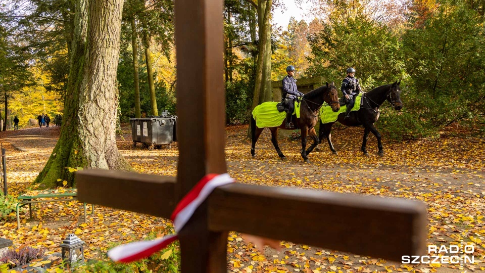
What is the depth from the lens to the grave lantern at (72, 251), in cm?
395.9
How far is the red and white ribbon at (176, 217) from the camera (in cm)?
109.1
